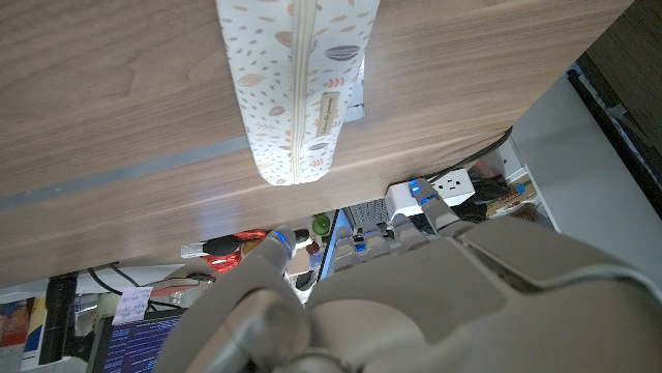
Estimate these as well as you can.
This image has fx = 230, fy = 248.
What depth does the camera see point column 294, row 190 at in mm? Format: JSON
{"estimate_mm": 349}
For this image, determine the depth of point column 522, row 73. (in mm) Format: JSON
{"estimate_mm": 219}
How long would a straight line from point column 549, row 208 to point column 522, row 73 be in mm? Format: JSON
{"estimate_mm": 1174}
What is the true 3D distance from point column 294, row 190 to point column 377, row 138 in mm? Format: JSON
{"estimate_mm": 147}
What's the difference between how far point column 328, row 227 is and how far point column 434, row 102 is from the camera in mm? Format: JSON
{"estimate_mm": 384}
